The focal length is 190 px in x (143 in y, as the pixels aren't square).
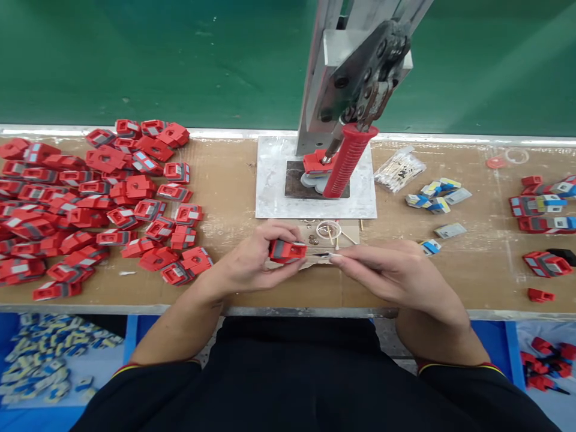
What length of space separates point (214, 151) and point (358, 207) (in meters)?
0.288

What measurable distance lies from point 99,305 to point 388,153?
60.3 centimetres

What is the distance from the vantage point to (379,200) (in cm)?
33.7

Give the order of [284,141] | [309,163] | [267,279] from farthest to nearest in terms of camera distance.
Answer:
[284,141] > [309,163] > [267,279]

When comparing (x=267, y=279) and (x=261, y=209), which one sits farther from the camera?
(x=261, y=209)

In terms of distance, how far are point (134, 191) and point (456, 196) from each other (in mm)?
527

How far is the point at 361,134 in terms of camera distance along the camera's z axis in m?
0.133

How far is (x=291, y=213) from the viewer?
306mm

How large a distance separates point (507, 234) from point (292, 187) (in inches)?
15.52

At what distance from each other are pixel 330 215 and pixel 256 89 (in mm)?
365

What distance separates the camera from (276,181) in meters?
0.318

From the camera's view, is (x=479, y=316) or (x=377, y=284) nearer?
(x=377, y=284)

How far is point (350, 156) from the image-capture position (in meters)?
0.147

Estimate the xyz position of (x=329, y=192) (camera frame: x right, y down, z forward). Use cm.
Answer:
(4.2, -3.1, 19.2)

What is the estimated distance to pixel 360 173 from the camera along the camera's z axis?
32.5 centimetres

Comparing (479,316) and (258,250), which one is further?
(479,316)

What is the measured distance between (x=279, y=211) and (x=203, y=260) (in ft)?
0.503

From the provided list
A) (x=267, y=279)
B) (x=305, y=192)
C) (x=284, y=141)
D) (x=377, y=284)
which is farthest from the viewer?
(x=284, y=141)

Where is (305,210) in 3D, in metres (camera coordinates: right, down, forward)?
(0.028, -0.011, 0.308)

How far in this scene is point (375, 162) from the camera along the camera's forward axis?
34.8cm

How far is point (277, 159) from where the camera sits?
325 millimetres

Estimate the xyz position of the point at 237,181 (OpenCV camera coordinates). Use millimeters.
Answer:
(-90, -80, 331)

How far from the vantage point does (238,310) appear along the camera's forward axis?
11.85 inches
